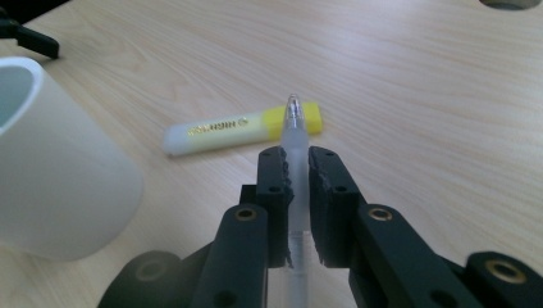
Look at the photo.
larger camera distance the spot at pixel [220, 136] or the spot at pixel [331, 279]: spot at pixel [220, 136]
nearer item, the spot at pixel [415, 289] vs the spot at pixel [492, 191]: spot at pixel [415, 289]
the spot at pixel [416, 114] depth estimate (millimeters): 201
z offset the spot at pixel [229, 172] from the spot at pixel [483, 235] (millimeters): 52
measured distance the spot at pixel [331, 279] to the spot at pixel [492, 191] (millimeters): 107
Euclidean the spot at pixel [416, 114]–the spot at pixel [483, 235] (millimeters): 90
